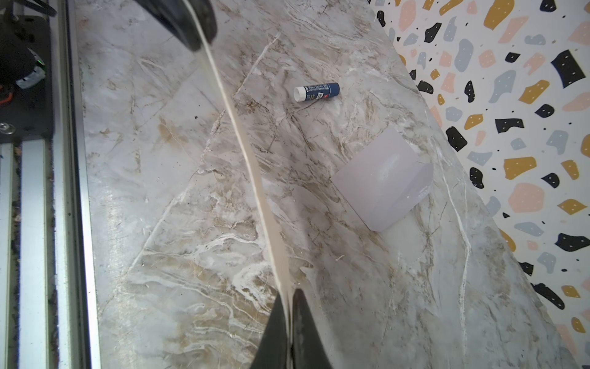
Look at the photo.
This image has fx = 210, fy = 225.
Prompt: How close are the fingertips to the dark blue glue stick at (318, 91), distance-wise? [cm] Roughly is fine. Just the number.
Response: 39

